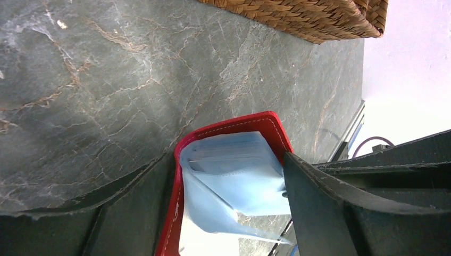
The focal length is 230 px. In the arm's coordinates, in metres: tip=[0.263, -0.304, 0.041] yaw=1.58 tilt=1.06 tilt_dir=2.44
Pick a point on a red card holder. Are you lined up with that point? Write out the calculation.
Red card holder: at (262, 122)
Spot straight below the gripper: (226, 157)
Error right in the image ≈ 0.009 m
Error up in the image ≈ 0.024 m
Image right, in the arm's axes = (cos(yaw), sin(yaw)) = (cos(1.58), sin(1.58)) = (-0.009, 1.000)
Image up, in the arm's axes = (-sin(yaw), cos(yaw)) = (-1.000, -0.009)
Move = error right × image right + error up × image up = 0.009 × (-0.009, 1.000) + 0.024 × (-1.000, -0.009) = (-0.024, 0.009) m
Target = tip + move = (0.263, -0.304) + (-0.024, 0.009) = (0.239, -0.295) m
Distance to move = √((-0.024)² + 0.009²) = 0.026 m
Lined up (within 0.02 m)? 0.026 ≥ 0.02, so no
